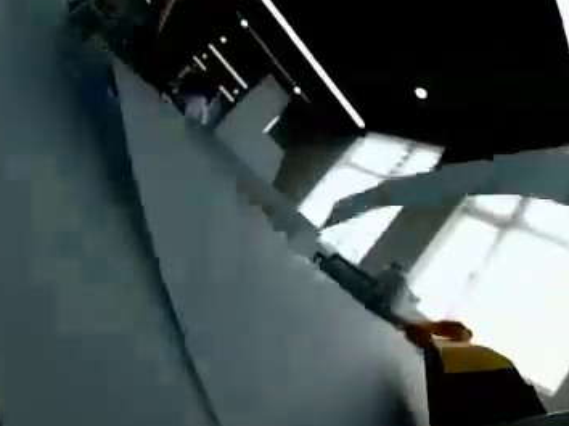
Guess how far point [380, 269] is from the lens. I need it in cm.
Roughly 330.0 cm
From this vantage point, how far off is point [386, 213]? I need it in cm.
Roughly 370.5 cm
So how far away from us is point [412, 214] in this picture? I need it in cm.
Roughly 340.9 cm
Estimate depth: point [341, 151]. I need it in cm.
Roughly 514.9 cm
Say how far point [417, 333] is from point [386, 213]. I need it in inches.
Roughly 88.7 in
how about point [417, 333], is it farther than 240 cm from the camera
No
